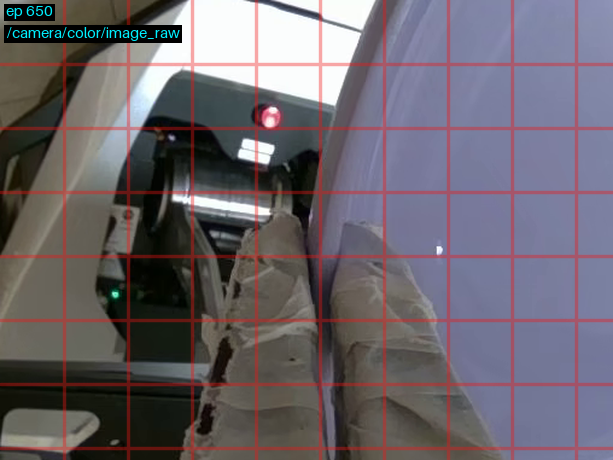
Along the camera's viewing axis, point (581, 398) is 203 mm out.
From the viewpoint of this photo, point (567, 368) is 199 mm away.
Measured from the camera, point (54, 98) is 873 mm away.
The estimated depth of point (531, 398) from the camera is 196 mm.
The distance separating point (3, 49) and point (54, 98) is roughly 213 mm.
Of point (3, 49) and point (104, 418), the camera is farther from point (3, 49).
